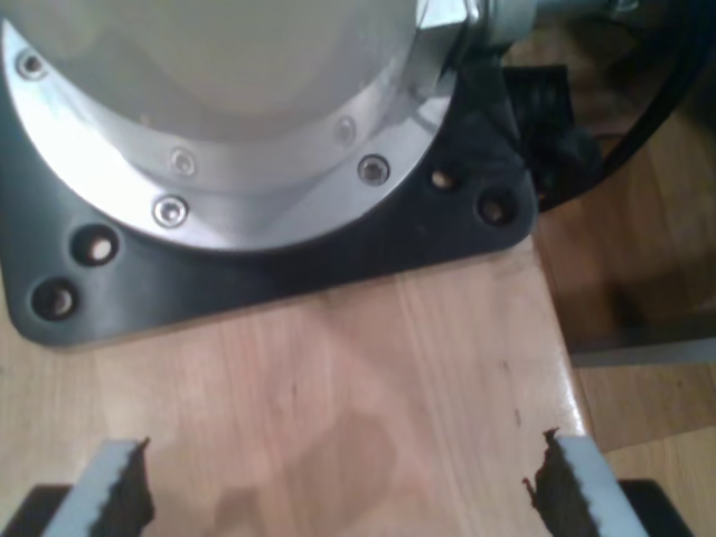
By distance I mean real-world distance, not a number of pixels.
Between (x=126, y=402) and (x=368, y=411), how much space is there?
0.065 m

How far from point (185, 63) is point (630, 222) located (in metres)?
1.030

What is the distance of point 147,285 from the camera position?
18.5 cm

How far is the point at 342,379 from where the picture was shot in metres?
0.190

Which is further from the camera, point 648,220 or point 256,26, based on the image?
point 648,220

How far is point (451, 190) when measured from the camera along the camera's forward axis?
0.188 meters

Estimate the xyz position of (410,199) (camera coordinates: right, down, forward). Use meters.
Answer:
(0.013, -0.019, 0.179)

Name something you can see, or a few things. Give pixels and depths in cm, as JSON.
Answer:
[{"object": "table", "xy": [369, 368], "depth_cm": 19.1}]

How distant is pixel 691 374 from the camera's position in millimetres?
982

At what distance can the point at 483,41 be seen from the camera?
5.82 inches

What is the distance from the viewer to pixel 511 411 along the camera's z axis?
0.192 meters

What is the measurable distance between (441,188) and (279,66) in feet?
0.316

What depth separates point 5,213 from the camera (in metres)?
0.184

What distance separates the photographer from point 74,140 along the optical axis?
17.3cm

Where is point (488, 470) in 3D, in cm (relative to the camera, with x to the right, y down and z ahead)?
(3.6, 5.4, 18.9)

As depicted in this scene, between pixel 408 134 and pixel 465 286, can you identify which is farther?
pixel 465 286

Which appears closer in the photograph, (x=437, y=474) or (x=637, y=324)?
(x=437, y=474)

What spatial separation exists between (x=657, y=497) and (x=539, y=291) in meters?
0.092
